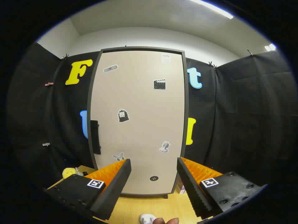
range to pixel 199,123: 0.847 m
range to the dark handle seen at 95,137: 0.323 m
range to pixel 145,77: 0.339 m
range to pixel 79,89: 0.722 m
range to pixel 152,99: 0.341 m
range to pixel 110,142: 0.331 m
